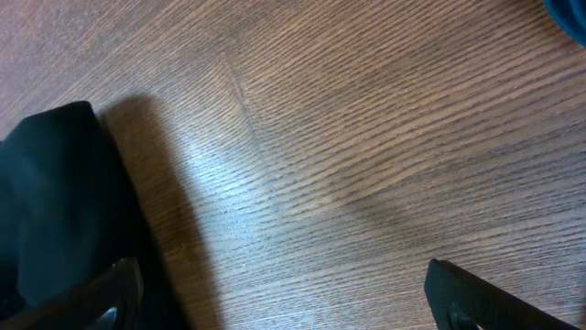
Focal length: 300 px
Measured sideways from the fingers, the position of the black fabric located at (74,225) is 5.0in left.
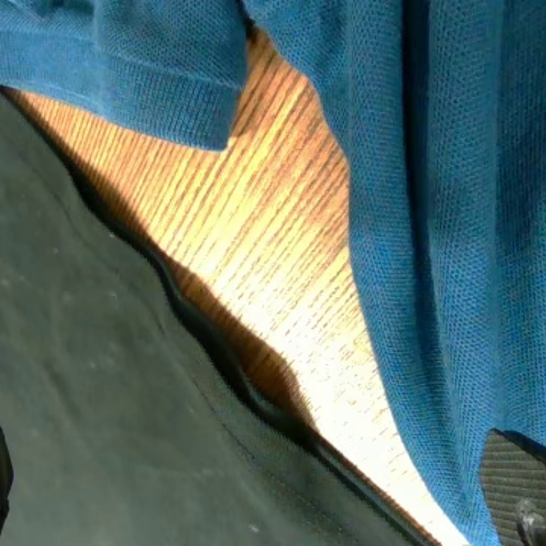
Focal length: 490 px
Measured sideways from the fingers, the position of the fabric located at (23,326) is 4.3in left.
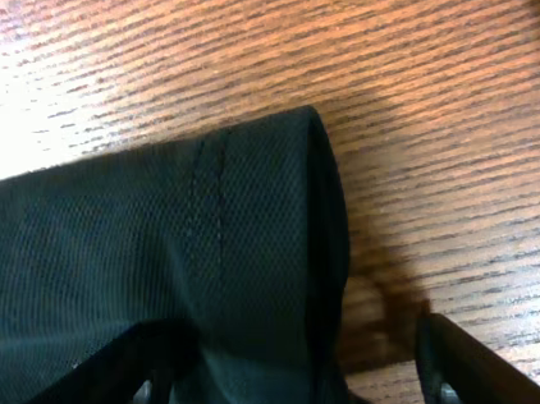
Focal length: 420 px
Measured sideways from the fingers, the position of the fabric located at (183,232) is 0.8in left.
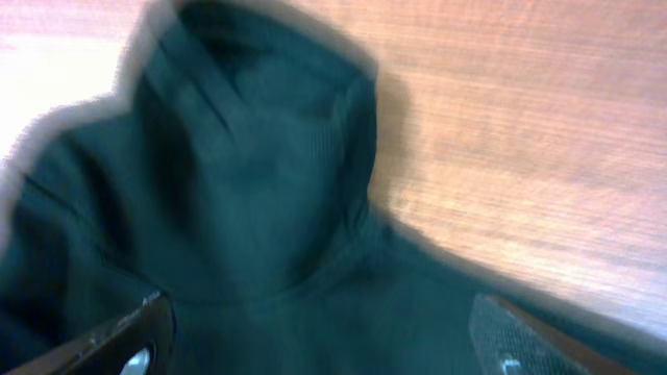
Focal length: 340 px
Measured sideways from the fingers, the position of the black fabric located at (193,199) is 2.5in left.
